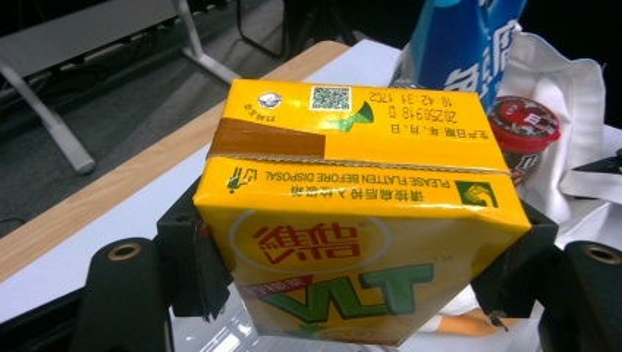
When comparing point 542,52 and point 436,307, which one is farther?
point 542,52

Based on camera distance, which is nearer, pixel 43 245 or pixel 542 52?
pixel 542 52

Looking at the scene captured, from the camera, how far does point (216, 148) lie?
0.075m

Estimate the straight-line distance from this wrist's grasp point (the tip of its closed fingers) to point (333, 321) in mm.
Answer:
55

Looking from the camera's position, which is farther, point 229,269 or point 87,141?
point 87,141

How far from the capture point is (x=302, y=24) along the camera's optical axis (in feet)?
4.670

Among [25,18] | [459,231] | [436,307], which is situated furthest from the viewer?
[25,18]

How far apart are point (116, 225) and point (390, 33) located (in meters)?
1.256

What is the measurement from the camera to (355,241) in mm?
73

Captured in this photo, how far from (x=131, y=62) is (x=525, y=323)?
2.023m

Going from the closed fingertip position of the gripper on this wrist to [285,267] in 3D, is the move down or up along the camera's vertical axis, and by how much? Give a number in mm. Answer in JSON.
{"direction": "down", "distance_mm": 22}

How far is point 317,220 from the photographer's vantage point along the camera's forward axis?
0.068 meters

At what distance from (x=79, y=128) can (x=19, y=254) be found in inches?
52.32

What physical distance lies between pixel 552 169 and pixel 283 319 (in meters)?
0.299

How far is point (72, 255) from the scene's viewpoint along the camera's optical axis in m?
0.306

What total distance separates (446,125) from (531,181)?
28.8cm

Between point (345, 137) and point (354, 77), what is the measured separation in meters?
0.418

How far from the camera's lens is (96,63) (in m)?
1.717

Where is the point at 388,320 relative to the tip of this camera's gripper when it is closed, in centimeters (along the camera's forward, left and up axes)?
(0.4, -1.8, -5.0)

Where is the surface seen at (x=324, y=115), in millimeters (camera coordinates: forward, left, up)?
(82, -4, 16)

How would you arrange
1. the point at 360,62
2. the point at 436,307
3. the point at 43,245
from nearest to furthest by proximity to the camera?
the point at 436,307 < the point at 43,245 < the point at 360,62

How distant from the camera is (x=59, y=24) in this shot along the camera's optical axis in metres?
1.278

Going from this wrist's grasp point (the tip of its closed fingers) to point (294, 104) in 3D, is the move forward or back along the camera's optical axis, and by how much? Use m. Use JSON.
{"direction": "back", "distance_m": 0.027}

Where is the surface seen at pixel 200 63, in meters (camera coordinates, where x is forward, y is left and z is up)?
(1.641, 0.573, 0.583)

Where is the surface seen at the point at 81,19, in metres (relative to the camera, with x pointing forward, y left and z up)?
(1.328, 0.966, 0.660)

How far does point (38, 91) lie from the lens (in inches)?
60.27

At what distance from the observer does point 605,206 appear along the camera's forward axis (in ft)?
0.851
